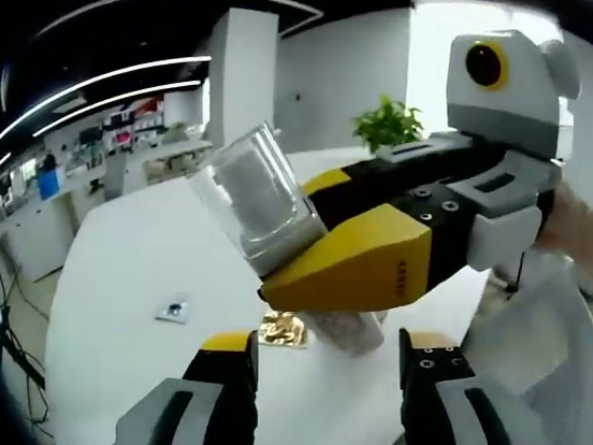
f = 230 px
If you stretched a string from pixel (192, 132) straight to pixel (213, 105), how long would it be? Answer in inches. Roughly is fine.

approx. 71in

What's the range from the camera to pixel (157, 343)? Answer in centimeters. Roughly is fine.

approx. 24cm

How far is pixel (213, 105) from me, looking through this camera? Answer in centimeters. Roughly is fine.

approx. 246cm

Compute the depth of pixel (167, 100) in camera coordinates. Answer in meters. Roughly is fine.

approx. 4.03m

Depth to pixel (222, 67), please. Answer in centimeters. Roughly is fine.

approx. 207cm

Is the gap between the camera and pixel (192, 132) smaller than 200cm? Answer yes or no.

no

